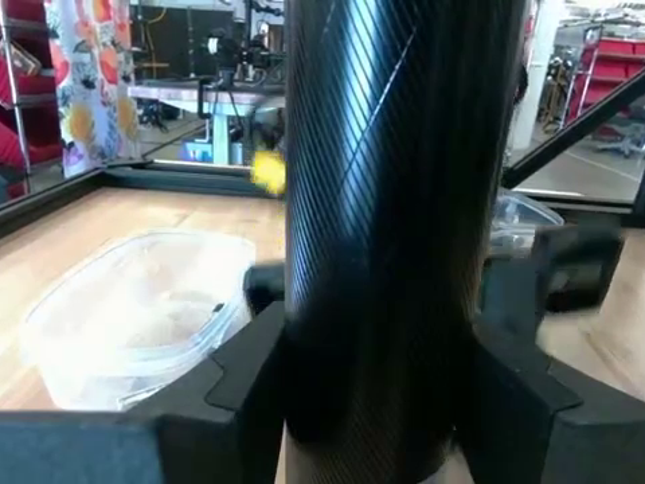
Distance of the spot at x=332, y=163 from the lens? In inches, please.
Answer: 2.8
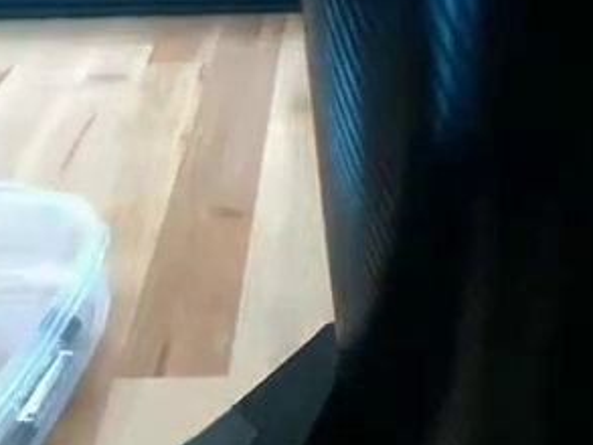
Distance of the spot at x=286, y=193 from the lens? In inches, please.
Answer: 13.5
